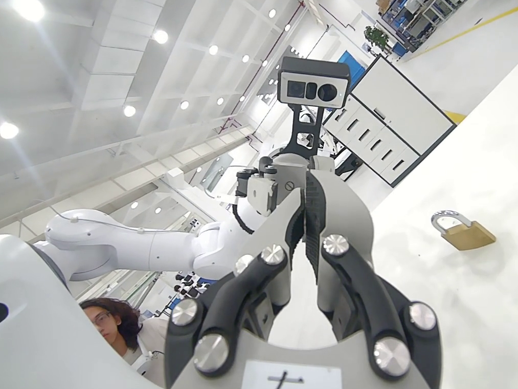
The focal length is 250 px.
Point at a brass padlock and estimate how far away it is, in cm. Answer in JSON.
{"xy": [466, 236], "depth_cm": 26.8}
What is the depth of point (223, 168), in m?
6.23
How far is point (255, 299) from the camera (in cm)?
7.6
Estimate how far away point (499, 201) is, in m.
0.28
